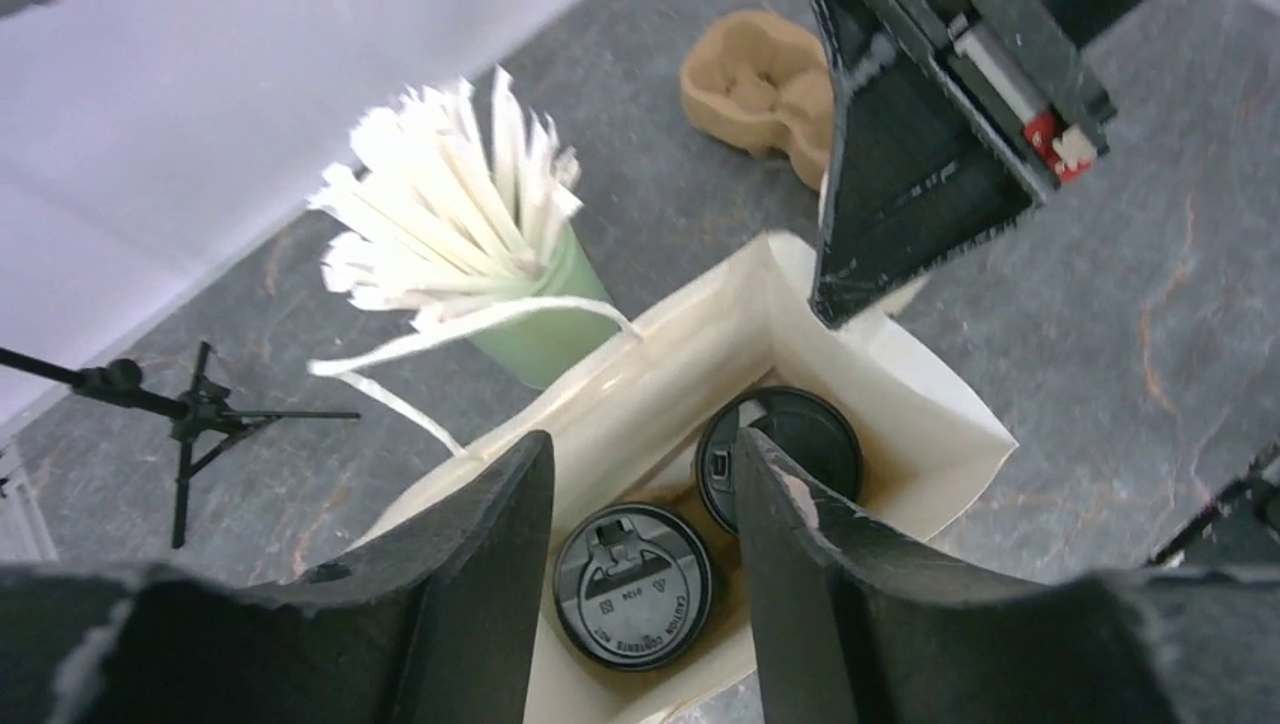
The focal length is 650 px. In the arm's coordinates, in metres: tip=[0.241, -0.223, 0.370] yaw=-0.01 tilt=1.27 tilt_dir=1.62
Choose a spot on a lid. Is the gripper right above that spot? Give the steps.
Lid: at (802, 423)
Where the gripper would land: (729, 569)
Gap right in the image ~ 0.047 m
Gap up in the image ~ 0.048 m
Image right, in the arm's axes = (cos(yaw), sin(yaw)) = (cos(-0.01), sin(-0.01)) = (1.000, -0.010)
Image up, in the arm's axes = (-sin(yaw), cos(yaw)) = (0.010, 1.000)
Move = gap right * image right + gap up * image up = 0.047 * (1.000, -0.010) + 0.048 * (0.010, 1.000) = (0.047, 0.048) m
New position = tip + move = (0.241, -0.223) + (0.047, 0.048) = (0.288, -0.175) m
Length of the move = sqrt(0.047**2 + 0.048**2) = 0.067 m
Lined up (within 0.02 m)? 0.067 >= 0.02, so no
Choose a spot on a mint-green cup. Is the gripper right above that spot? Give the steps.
Mint-green cup: at (544, 340)
Where the gripper would land: (729, 569)
Gap right in the image ~ -0.113 m
Gap up in the image ~ 0.145 m
Image right, in the arm's axes = (cos(yaw), sin(yaw)) = (cos(-0.01), sin(-0.01)) = (1.000, -0.010)
Image up, in the arm's axes = (-sin(yaw), cos(yaw)) = (0.010, 1.000)
Move = gap right * image right + gap up * image up = -0.113 * (1.000, -0.010) + 0.145 * (0.010, 1.000) = (-0.112, 0.146) m
New position = tip + move = (0.241, -0.223) + (-0.112, 0.146) = (0.129, -0.077) m
Length of the move = sqrt((-0.112)**2 + 0.146**2) = 0.184 m
Lined up (within 0.02 m)? 0.184 >= 0.02, so no
